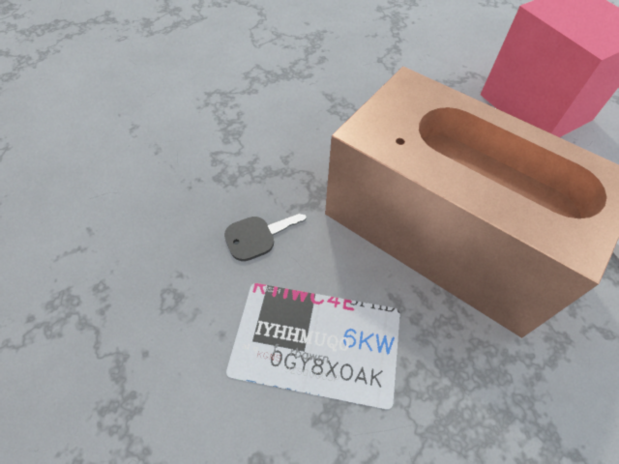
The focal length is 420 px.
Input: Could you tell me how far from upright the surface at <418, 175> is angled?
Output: Around 89°.
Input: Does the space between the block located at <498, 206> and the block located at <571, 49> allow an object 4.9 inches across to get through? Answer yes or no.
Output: No.
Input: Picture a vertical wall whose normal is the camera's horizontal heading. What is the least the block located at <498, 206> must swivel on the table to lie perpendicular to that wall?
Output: Around 54°.
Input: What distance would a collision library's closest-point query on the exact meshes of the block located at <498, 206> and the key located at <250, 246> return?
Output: Around 0.5 inches.
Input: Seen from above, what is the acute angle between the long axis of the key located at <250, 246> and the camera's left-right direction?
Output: Around 25°.
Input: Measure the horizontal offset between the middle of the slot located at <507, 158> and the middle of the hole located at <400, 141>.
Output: Around 2.1 inches.
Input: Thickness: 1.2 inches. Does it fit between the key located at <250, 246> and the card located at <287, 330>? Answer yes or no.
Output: No.
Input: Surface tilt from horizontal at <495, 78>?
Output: Around 90°.
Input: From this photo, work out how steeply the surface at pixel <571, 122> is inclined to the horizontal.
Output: Around 90°.
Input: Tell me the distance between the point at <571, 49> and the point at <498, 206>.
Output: Around 5.6 inches.
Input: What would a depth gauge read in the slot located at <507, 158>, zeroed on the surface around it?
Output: Around 0.8 inches.
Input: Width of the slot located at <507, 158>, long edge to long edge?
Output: Around 1.4 inches.
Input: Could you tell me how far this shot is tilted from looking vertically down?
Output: Around 32°.
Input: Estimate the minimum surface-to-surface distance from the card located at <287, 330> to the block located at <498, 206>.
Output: Around 1.1 inches.
